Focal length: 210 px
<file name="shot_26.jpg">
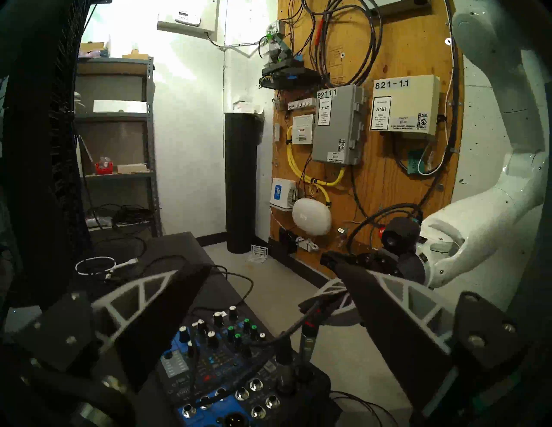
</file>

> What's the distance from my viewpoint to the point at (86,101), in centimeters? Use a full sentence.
The point at (86,101) sits 116.2cm from the camera.
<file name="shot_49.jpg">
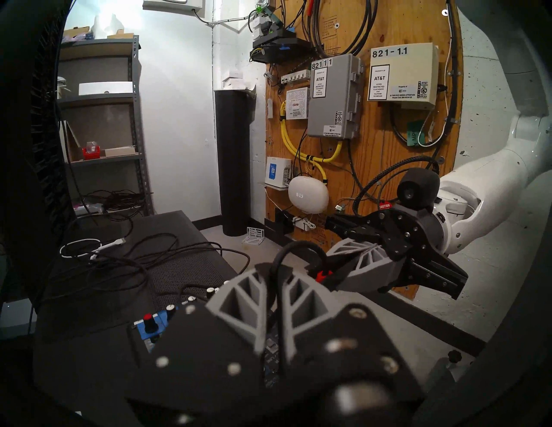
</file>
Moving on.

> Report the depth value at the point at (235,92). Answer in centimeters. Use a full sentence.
The point at (235,92) appears at a camera distance of 156.1cm.
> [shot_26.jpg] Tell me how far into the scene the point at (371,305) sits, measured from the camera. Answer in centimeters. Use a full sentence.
The point at (371,305) sits 8.2cm from the camera.
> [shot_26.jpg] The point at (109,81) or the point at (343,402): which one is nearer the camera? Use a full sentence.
Of the two, the point at (109,81) and the point at (343,402), the one nearest the camera is the point at (343,402).
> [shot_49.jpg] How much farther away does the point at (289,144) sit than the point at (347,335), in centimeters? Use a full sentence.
Along the optical axis, the point at (289,144) is offset behind the point at (347,335) by 133.6cm.
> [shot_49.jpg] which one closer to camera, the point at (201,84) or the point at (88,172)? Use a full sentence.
Weighing the point at (201,84) against the point at (88,172) for camera distance, the nearer is the point at (88,172).
